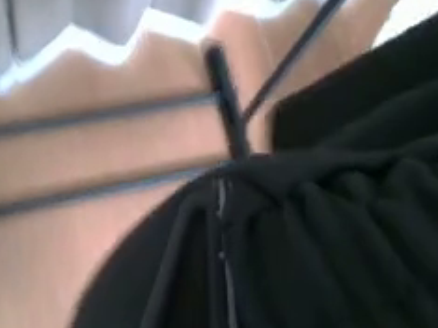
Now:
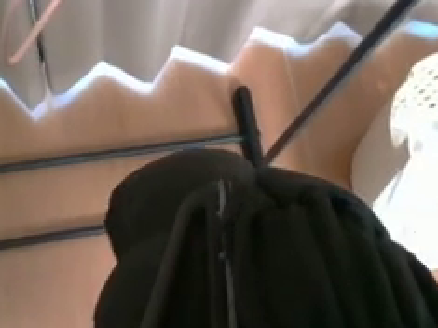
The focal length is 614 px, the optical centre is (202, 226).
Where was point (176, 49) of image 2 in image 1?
[147, 11]
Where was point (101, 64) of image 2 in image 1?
[70, 27]
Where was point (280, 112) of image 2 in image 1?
[255, 72]
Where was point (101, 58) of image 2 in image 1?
[70, 20]
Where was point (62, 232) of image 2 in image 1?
[37, 202]
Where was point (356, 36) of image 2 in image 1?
out of view
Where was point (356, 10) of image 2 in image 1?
out of view
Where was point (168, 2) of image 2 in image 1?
out of view
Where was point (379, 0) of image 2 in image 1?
out of view
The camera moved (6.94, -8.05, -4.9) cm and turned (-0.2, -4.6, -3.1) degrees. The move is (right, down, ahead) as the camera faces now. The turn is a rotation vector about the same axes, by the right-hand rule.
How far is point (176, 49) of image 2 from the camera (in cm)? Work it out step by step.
Match in image 1: (147, 11)
Lens distortion: small
Without the rotation = (147, 11) rotated by (0.2, 4.6, 3.1) degrees = (208, 8)
Disparity in y = 8 - 49 = -41 px
Pixels from centre = 8 - 226 = -218 px
Depth = (focal length * move down - pixels from centre * move ahead) / disparity = (614 * (-8.05) - (-218) * (-4.9)) / (-41) = (-4942.7 - 1068.2) / (-41) = -6010.9 / (-41) = 146.6 cm
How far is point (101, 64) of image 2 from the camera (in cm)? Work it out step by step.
Match in image 1: (70, 27)
Lens distortion: small
Without the rotation = (70, 27) rotated by (0.2, 4.6, 3.1) degrees = (131, 22)
Disparity in y = 22 - 64 = -42 px
Pixels from centre = 22 - 226 = -204 px
Depth = (focal length * move down - pixels from centre * move ahead) / disparity = (614 * (-8.05) - (-204) * (-4.9)) / (-42) = (-4942.7 - 999.6) / (-42) = -5942.3 / (-42) = 141.5 cm
